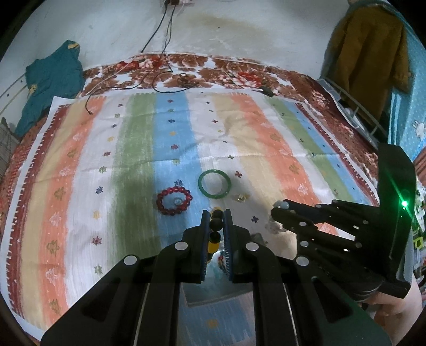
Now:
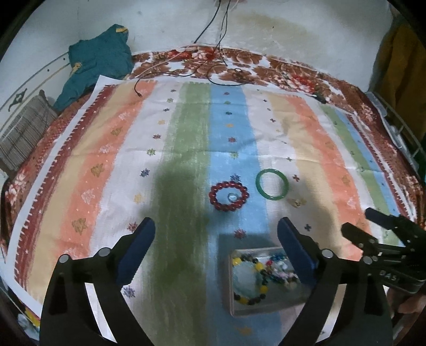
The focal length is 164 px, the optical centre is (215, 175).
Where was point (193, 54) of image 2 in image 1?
[140, 64]
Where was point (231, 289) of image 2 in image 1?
[182, 285]
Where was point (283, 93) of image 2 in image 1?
[227, 92]
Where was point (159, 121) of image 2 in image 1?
[108, 138]
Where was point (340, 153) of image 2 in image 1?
[287, 143]
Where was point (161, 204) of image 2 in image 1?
[116, 217]
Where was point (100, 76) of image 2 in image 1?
[54, 97]
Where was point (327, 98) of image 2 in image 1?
[275, 91]
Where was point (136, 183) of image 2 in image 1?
[94, 201]
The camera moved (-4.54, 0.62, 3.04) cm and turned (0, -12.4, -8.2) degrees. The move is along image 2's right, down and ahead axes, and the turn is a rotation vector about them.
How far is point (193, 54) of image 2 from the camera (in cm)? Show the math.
Match in image 1: (140, 64)
Lens distortion: too large to triangulate
Estimated depth ≈ 70.8 cm
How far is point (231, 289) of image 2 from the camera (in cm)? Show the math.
Match in image 1: (182, 285)
Lens distortion: too large to triangulate
Estimated depth ≈ 16.6 cm
